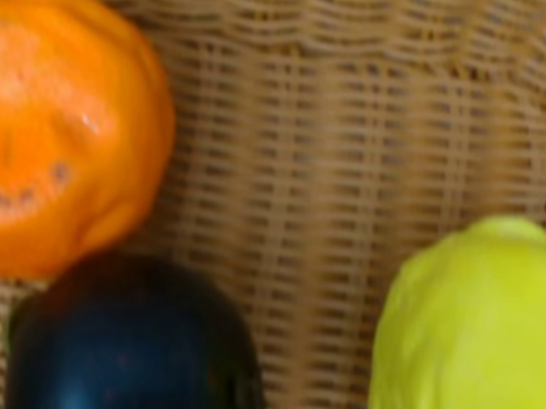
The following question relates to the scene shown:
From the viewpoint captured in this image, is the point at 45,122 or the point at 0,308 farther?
the point at 0,308

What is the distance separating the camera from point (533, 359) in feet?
0.56

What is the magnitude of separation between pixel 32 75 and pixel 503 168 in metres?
0.14

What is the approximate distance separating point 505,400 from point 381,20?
0.11 metres

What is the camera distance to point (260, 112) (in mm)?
235

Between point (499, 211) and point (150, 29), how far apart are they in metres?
0.12

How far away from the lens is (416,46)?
234mm

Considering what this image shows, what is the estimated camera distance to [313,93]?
9.35 inches

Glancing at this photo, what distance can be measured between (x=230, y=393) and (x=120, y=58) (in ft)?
0.26

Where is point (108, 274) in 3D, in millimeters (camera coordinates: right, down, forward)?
(-36, 16, 173)

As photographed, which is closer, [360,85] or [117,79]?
[117,79]

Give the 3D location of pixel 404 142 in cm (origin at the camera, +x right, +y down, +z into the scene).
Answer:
(3.9, -1.8, 23.5)

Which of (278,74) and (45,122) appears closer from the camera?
(45,122)

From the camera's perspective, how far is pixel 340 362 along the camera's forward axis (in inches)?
8.92

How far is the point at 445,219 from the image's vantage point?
233 millimetres

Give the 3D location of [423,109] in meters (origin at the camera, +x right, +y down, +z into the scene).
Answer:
(0.044, -0.028, 0.238)

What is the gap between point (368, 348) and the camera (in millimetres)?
227

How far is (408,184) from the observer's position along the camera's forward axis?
23.4 cm

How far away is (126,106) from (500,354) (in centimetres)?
9.8

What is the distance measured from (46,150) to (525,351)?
0.11 metres

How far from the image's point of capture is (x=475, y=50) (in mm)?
233
